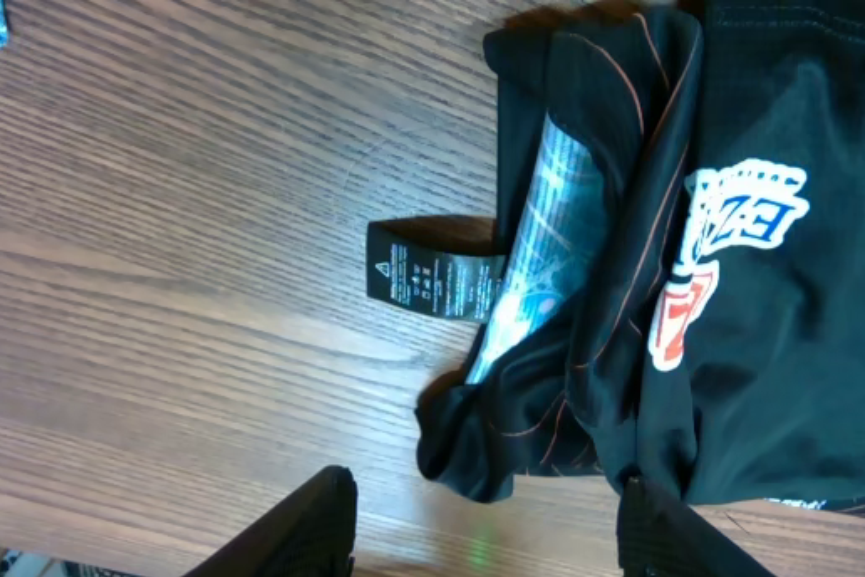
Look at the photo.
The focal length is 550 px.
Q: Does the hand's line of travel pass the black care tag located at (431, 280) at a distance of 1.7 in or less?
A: Yes
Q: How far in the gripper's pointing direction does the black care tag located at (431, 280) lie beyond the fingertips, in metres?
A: 0.091 m
